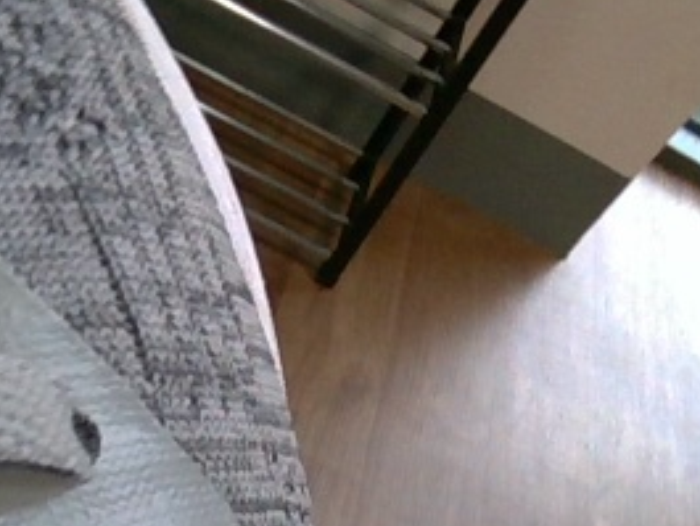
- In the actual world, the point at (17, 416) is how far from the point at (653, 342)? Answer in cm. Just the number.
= 110.2
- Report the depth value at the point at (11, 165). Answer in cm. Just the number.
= 8.6
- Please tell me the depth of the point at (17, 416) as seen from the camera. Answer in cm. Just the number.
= 6.6
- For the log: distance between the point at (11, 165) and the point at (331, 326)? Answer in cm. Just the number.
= 78.0
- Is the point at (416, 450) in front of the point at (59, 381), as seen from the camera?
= no
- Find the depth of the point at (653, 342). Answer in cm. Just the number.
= 111.5
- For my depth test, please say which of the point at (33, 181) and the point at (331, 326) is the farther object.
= point at (331, 326)
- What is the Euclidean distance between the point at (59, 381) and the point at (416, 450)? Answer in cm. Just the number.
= 75.2
